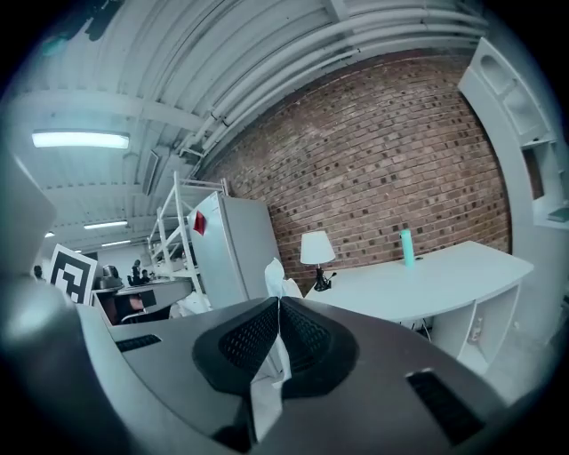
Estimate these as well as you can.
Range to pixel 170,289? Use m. 0.15 m.
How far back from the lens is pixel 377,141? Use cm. Looks like 78 cm.
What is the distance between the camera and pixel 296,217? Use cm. Approximately 119 cm.
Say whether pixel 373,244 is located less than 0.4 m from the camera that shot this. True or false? false
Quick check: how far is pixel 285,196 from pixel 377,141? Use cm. About 89 cm, straight-line.
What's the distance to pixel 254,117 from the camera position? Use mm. I'd estimate 1301 mm.
